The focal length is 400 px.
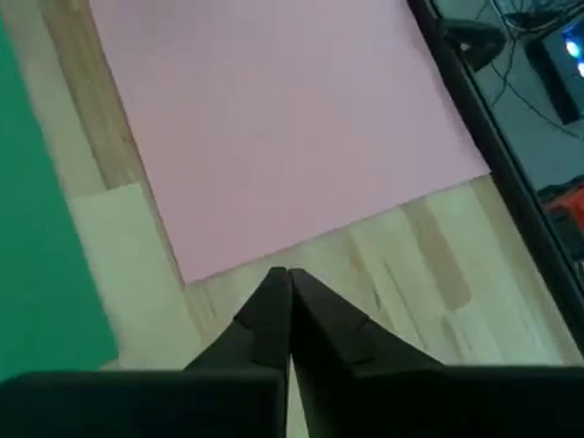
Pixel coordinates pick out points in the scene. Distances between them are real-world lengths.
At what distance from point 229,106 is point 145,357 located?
0.17 m

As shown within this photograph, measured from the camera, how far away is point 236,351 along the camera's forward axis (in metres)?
0.06

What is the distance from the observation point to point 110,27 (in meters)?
0.25

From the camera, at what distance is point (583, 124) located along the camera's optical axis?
2453mm

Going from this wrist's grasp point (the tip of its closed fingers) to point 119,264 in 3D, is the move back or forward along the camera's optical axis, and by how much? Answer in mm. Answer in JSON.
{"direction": "forward", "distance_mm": 98}

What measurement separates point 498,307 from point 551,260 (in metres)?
0.08

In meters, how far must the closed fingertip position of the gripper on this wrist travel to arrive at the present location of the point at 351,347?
0.04

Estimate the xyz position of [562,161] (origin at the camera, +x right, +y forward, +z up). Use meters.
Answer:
(1.426, 2.236, 0.306)

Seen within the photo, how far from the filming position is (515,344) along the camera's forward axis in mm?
339

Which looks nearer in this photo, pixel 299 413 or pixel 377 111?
pixel 299 413

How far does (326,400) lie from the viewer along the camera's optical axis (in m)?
0.07

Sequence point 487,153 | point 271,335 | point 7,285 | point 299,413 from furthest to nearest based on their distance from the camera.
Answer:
point 487,153 > point 299,413 > point 7,285 > point 271,335

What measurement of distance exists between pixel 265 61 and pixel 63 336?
0.756 ft

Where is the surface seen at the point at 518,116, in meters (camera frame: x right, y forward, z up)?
(1.167, 2.165, 0.532)

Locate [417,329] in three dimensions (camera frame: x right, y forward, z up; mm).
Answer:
(90, 295, -79)

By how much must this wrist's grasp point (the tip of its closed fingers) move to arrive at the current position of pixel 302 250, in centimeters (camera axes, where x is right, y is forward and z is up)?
(0.6, 15.7, -0.2)

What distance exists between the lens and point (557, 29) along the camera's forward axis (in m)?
2.29

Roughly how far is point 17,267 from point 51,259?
1.6 centimetres

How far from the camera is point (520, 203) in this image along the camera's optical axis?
38.4 centimetres

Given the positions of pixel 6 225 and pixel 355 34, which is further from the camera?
pixel 355 34

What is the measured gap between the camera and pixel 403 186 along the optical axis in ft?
1.08

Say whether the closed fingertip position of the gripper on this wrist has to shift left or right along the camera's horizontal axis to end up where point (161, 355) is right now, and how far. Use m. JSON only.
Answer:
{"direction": "left", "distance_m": 0.069}

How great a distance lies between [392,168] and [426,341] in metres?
0.14

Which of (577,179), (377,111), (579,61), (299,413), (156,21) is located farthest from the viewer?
(579,61)

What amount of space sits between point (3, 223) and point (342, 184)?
0.22 m

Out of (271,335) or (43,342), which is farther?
(43,342)

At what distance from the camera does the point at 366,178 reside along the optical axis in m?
0.31
